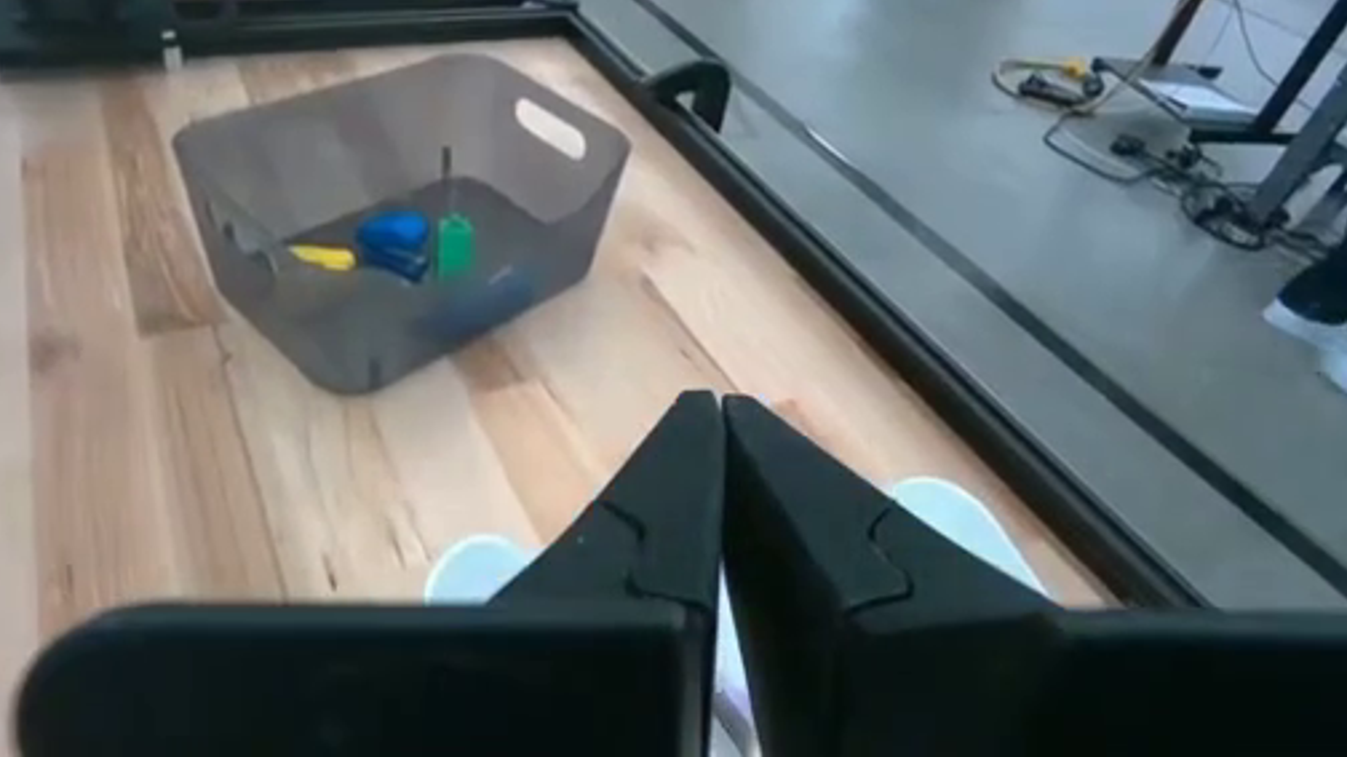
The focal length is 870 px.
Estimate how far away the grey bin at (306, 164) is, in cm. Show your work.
True span: about 21.6 cm
Edges: (215, 277), (628, 154)
Span in pixels = sqrt((628 - 215)^2 + (277 - 154)^2) = 431 px
Depth = focal length * true span / span in pixels = 870 * 21.6 / 431 = 43.6 cm
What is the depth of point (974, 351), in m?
2.00
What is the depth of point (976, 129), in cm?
294.6
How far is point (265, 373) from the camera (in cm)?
40.4
